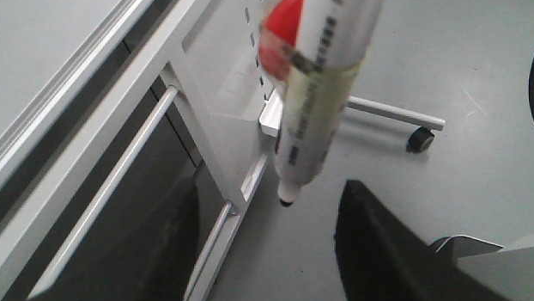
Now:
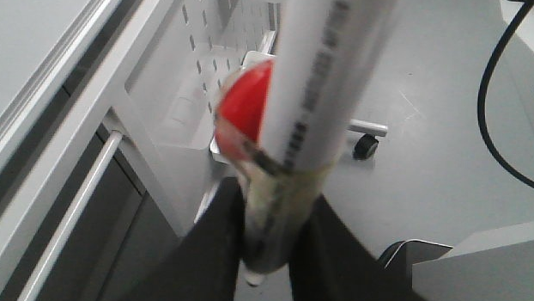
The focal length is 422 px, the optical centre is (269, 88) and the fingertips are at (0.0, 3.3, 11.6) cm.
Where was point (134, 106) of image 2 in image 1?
[190, 66]
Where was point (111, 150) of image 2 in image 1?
[167, 103]
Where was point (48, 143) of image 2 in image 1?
[111, 87]
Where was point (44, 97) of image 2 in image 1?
[111, 41]
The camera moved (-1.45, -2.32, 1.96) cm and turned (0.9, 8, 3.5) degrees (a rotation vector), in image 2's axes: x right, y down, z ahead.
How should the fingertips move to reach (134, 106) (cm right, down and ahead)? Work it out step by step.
Same point in image 1: (190, 66)
Lens distortion: small
Without the rotation = (190, 66) rotated by (-0.9, -8, -3.5) degrees = (126, 79)
Parallax in y = 79 - 106 = -27 px
Pixels from centre = 79 - 88 = -9 px
Depth = (focal length * move down - pixels from centre * move ahead) / parallax = (422 * (-2.32) - (-9) * 1.96) / (-27) = (-979.04 - (-17.64)) / (-27) = -961.4 / (-27) = 35.6 cm
Right of the camera = (x - centre x) * depth / focal length = (134 - 269) * 35.6 / 422 = -11.4 cm
Down from the camera = (y - centre y) * depth / focal length = (106 - 88) * 35.6 / 422 = 1.5 cm
Offset = (right, down, depth) - fingertips = (-11.4, 1.5, 35.6) - (0.0, 3.3, 11.6) = (-11.4, -1.8, 24.0) cm
Between the fingers? no
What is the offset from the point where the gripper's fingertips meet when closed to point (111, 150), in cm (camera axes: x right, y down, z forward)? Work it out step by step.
Same point in image 1: (167, 103)
Lens distortion: small
Without the rotation = (167, 103) rotated by (-0.9, -8, -3.5) degrees = (103, 119)
Parallax in y = 119 - 150 = -31 px
Pixels from centre = 119 - 88 = 31 px
Depth = (focal length * move down - pixels from centre * move ahead) / parallax = (422 * (-2.32) - 31 * 1.96) / (-31) = (-979.04 - 60.76) / (-31) = -1039.8 / (-31) = 33.5 cm
Right of the camera = (x - centre x) * depth / focal length = (111 - 269) * 33.5 / 422 = -12.5 cm
Down from the camera = (y - centre y) * depth / focal length = (150 - 88) * 33.5 / 422 = 4.9 cm
Offset = (right, down, depth) - fingertips = (-12.5, 4.9, 33.5) - (0.0, 3.3, 11.6) = (-12.5, 1.6, 21.9) cm
Between the fingers? no
